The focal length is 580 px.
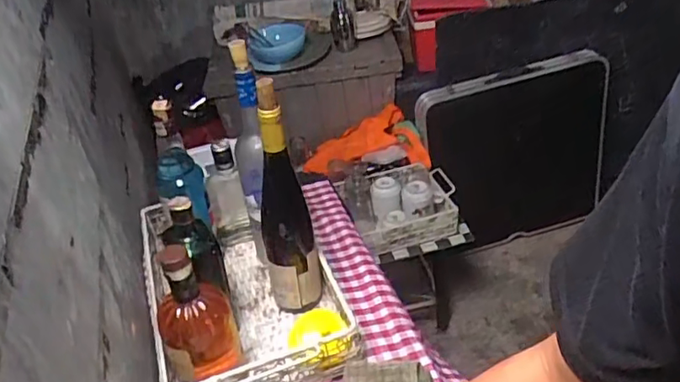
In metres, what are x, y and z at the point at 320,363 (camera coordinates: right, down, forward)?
(-0.026, 0.226, 0.758)

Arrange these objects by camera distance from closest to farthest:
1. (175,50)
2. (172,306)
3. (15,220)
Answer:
(15,220)
(172,306)
(175,50)

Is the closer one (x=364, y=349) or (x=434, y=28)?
(x=364, y=349)

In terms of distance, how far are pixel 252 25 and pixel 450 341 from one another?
1203 mm

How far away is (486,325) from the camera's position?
177.0cm

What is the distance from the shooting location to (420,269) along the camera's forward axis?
1.607m

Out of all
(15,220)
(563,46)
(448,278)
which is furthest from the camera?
(448,278)

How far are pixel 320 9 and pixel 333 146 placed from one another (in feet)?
1.750

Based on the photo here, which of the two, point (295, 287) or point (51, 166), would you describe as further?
point (295, 287)

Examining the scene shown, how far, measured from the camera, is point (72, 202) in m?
0.648

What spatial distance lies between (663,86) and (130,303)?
1765 mm

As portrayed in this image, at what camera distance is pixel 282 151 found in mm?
735

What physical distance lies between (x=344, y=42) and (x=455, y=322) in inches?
38.21

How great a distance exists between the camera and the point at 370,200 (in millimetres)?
1570

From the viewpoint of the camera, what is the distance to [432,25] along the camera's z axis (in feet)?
6.280

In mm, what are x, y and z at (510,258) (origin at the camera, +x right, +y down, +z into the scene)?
(622, 247, 2106)

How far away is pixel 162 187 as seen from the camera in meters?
0.876

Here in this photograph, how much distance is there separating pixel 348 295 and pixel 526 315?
111.1 cm

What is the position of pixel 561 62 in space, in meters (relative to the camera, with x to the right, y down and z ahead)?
(0.704, -0.407, 1.832)

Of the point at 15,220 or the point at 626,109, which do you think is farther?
the point at 626,109

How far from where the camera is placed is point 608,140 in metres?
1.939

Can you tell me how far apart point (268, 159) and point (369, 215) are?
2.878ft

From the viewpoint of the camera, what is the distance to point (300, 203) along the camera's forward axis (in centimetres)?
82.5
